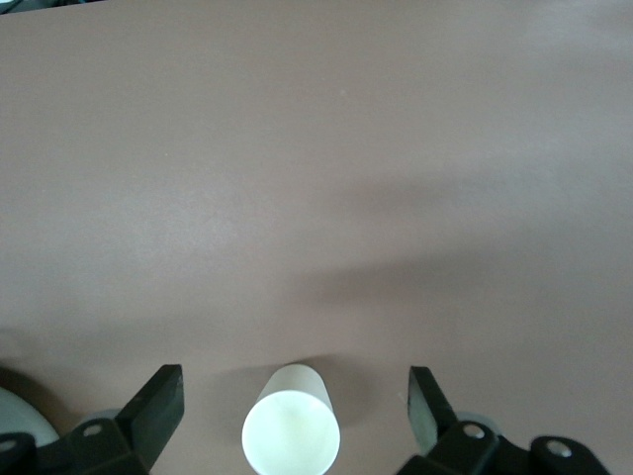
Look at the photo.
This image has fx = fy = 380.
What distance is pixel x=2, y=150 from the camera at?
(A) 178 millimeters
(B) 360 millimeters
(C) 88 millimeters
(B)
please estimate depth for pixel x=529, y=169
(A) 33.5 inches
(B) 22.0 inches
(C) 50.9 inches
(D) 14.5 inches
(D)
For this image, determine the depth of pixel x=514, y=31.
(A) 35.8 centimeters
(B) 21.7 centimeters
(A)
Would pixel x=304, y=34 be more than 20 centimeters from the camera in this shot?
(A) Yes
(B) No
(A)
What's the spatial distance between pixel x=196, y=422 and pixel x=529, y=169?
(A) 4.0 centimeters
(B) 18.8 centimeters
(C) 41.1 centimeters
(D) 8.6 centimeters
(C)
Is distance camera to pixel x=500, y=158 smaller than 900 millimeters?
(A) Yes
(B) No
(A)
